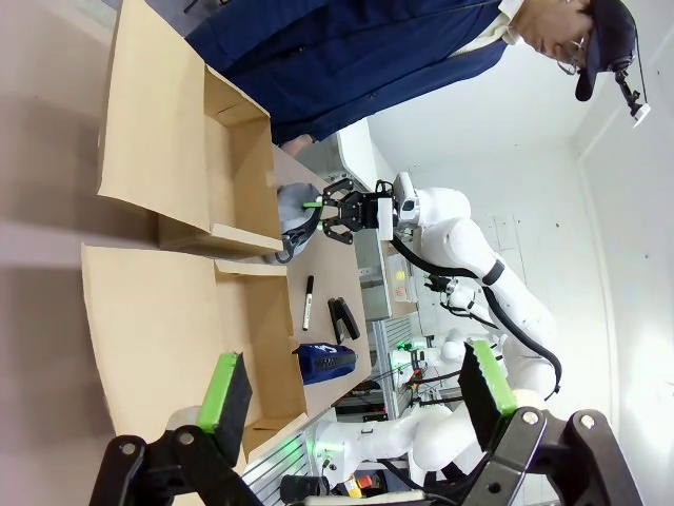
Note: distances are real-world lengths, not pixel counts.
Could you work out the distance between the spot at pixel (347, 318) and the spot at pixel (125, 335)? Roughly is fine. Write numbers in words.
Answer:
Seventy-six centimetres
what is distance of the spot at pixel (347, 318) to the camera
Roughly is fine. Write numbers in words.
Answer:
Ninety-eight centimetres
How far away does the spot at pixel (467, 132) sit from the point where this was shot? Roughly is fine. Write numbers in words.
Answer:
Three hundred centimetres
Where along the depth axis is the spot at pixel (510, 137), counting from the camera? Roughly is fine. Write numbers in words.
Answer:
Three hundred three centimetres
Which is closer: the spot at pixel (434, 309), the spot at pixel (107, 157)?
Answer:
The spot at pixel (107, 157)
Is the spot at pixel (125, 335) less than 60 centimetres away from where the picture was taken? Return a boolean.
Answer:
True
